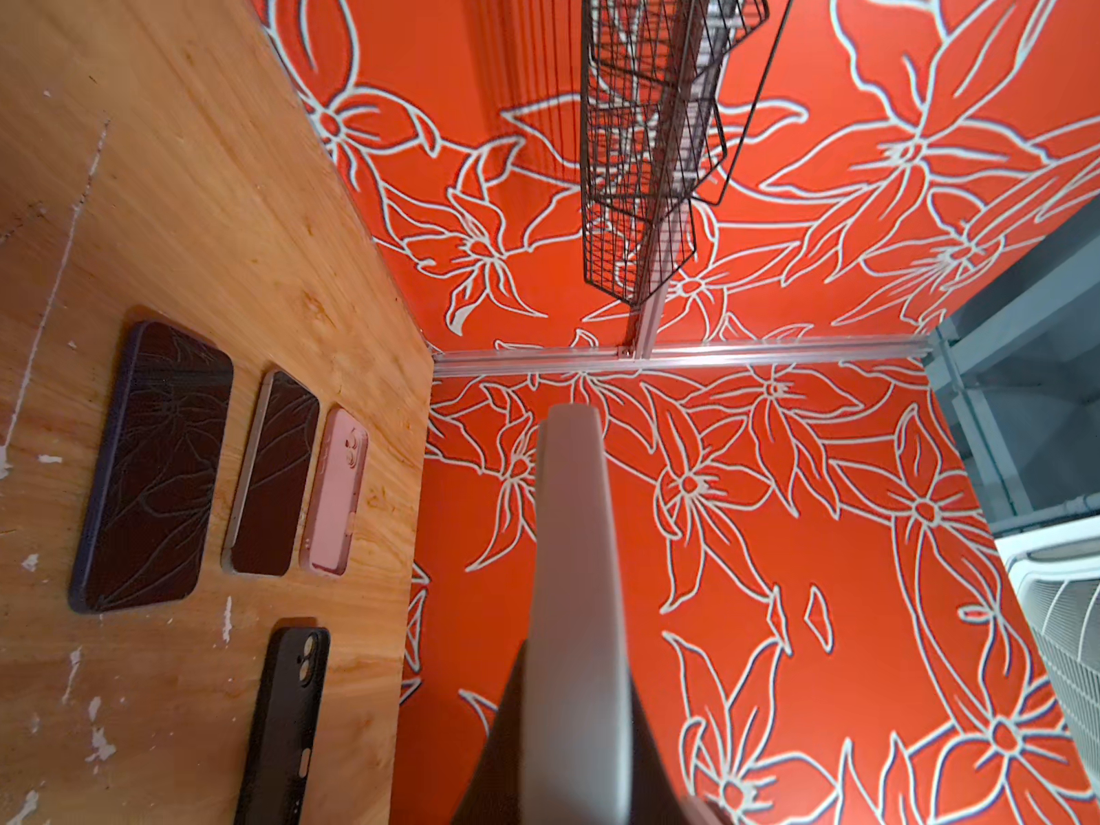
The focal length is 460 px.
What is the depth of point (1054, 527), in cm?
173.9
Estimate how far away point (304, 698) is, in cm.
40.1
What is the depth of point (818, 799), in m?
0.631
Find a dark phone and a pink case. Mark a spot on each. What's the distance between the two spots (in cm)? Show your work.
Dark phone: pixel (156, 471), depth ~ 26.5 cm
Pink case: pixel (330, 520), depth ~ 45.5 cm
Difference across the image ~ 7.4 cm
Depth difference = 45.5 - 26.5 = 19.0 cm
Distance = sqrt(difference across the image**2 + depth difference**2) = sqrt(7.4**2 + 19.0**2) = 20.4 cm
